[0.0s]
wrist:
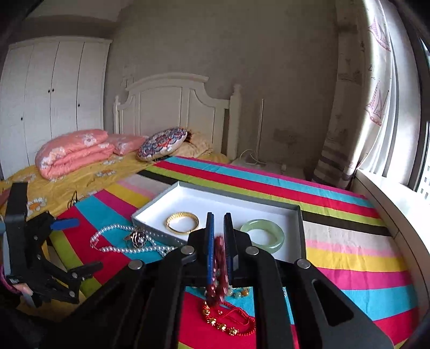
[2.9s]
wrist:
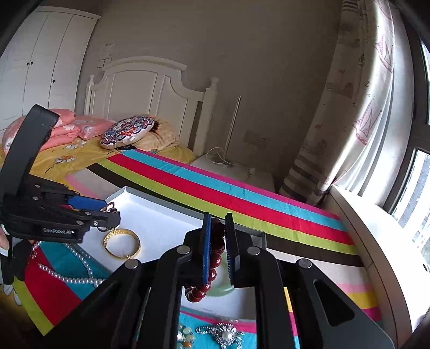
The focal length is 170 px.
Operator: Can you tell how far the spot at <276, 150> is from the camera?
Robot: 1.097 metres.
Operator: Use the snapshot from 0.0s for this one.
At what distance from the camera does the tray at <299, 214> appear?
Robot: 0.302 metres.
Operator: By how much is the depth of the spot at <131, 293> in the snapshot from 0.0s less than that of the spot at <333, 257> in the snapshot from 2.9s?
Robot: 0.237 metres.
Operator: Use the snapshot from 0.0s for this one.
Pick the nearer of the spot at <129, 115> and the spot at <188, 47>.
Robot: The spot at <188, 47>.
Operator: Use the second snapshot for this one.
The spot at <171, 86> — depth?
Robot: 1.088 metres.
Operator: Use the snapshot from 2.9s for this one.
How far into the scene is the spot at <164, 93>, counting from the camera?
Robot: 1.116 metres.
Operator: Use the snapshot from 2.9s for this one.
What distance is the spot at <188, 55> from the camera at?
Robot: 1.001 metres.
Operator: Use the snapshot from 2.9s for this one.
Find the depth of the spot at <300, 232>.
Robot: 0.359 metres.
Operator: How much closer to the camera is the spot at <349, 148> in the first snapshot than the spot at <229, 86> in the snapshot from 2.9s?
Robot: 0.376 metres.
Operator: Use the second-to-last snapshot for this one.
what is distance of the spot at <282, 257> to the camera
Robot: 0.234 metres.
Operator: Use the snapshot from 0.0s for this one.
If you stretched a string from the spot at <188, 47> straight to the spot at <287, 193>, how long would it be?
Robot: 1.455 metres.
